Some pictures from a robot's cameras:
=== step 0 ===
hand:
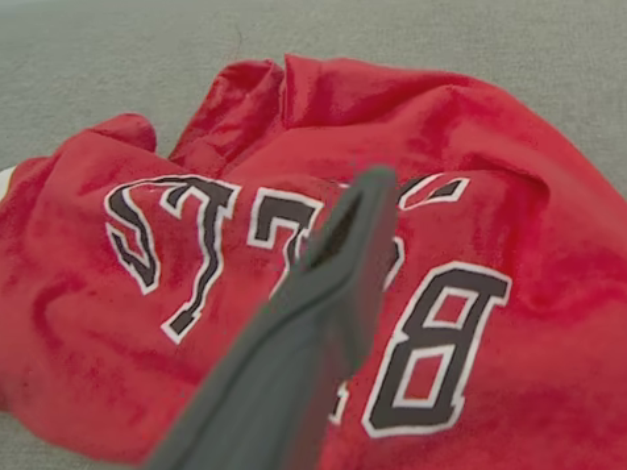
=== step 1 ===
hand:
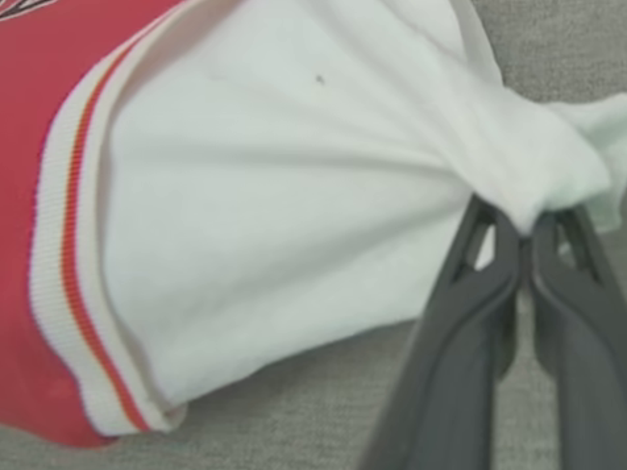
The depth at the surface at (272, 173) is 139 millimetres.
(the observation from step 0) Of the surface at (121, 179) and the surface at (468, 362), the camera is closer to the surface at (468, 362).
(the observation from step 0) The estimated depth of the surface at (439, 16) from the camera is 401 millimetres.
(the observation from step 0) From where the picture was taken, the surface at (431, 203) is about 212 millimetres away.
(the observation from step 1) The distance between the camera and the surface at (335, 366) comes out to 160 millimetres.
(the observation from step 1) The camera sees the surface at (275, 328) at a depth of 145 millimetres.
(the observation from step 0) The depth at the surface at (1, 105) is 438 millimetres.
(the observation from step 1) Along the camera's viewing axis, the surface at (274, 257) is 137 millimetres out.
